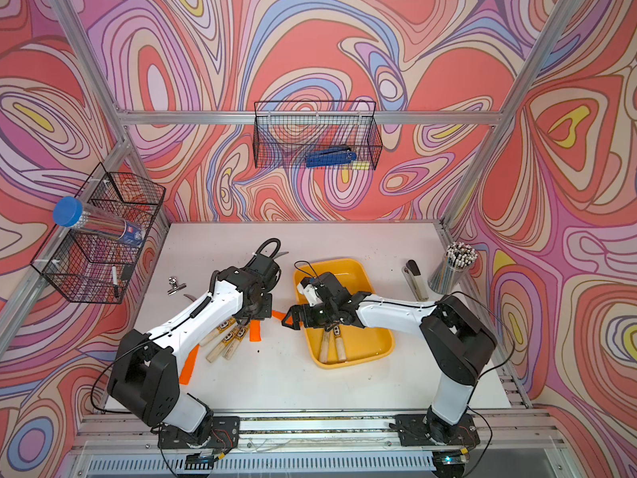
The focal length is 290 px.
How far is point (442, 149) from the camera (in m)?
1.03
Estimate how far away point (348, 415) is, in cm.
78.1
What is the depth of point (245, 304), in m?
0.60
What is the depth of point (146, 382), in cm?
42.4
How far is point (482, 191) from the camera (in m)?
1.04
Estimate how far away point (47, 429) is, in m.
0.66
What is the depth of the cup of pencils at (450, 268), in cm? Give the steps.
Endpoints: (433, 292), (468, 244)
Actual size ~ 20.2 cm
Size in the image = sqrt((468 - 433)**2 + (292 - 244)**2) = 59 px
Depth = focal length * actual size / size in the image = 290 * 20.2 / 59 = 99.3 cm
